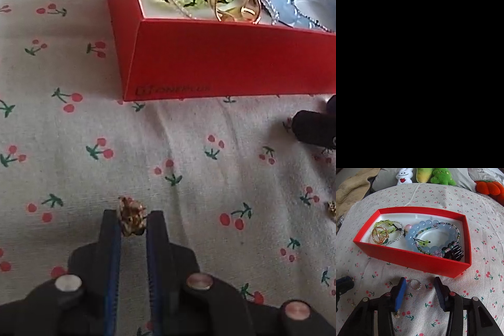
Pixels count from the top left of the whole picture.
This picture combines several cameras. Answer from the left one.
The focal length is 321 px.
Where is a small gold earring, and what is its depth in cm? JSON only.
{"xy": [132, 214], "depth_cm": 12.7}
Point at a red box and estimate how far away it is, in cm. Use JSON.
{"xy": [249, 63], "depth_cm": 15.0}
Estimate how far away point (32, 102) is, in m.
0.151
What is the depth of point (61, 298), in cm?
6.8
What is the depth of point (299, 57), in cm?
15.0
